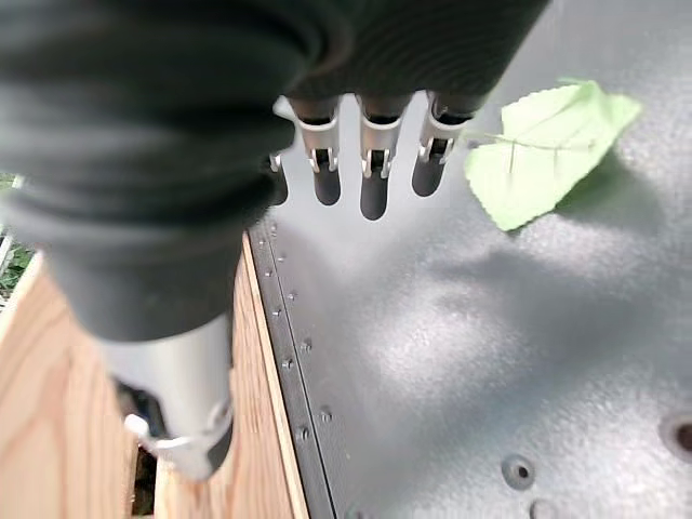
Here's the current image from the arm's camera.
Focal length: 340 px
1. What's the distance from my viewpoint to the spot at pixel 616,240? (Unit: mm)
roughly 119 millimeters
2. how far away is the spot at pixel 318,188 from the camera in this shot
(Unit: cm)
roughly 17.4 centimeters
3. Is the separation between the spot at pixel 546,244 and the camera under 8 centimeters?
nope
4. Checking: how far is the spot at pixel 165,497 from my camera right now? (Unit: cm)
roughly 13.5 centimeters
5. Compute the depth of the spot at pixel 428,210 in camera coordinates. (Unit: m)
roughly 0.189 meters
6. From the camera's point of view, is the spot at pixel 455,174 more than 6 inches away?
yep
